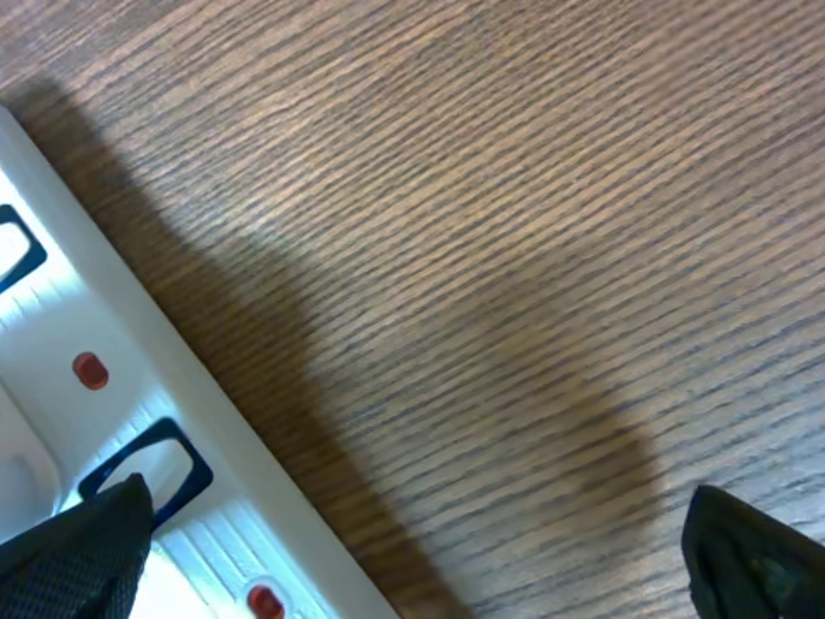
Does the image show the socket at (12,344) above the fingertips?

yes

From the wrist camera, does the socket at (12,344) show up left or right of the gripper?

left

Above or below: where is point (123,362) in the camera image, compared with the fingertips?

above

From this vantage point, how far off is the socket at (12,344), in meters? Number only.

0.108

